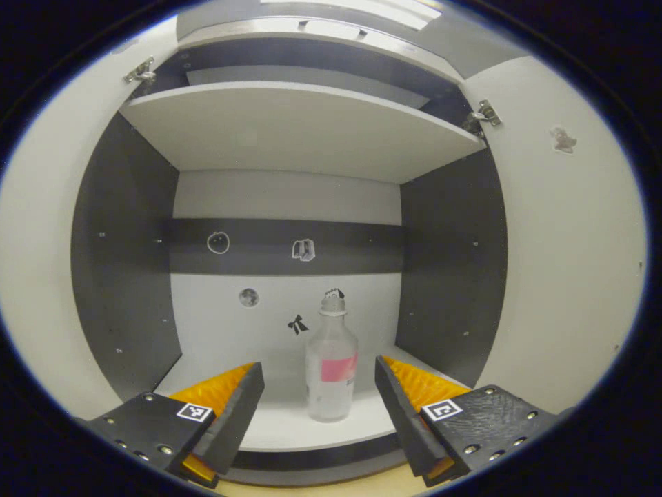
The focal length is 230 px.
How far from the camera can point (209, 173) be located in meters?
0.295

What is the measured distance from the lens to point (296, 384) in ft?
0.972

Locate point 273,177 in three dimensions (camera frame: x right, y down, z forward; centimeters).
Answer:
(-9.0, -13.0, 32.5)

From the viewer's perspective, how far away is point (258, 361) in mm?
314

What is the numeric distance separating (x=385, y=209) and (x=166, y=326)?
43.0 centimetres

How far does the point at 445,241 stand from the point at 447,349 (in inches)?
7.83

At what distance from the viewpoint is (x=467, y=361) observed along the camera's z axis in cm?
24.0

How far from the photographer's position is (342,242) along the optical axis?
35.6 cm

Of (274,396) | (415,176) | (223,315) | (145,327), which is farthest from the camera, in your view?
(415,176)

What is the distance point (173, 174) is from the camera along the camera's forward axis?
0.862 feet

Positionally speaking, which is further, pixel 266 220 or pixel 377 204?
pixel 377 204

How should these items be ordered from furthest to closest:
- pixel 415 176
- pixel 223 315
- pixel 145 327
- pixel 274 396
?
1. pixel 415 176
2. pixel 223 315
3. pixel 274 396
4. pixel 145 327

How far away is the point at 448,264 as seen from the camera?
313 millimetres

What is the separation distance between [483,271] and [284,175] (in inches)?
13.31

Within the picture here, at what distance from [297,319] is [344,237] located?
0.169 m

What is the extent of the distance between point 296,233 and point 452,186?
0.264 metres

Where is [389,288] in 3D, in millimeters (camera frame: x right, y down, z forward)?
(106, 80, 382)

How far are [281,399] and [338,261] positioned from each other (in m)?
0.263

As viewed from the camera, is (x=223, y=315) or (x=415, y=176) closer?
(x=223, y=315)

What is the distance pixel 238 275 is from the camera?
31.1 cm

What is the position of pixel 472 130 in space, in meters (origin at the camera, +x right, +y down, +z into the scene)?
(0.213, -0.195, 0.230)

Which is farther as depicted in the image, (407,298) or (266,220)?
(407,298)

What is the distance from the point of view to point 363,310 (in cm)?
36.6
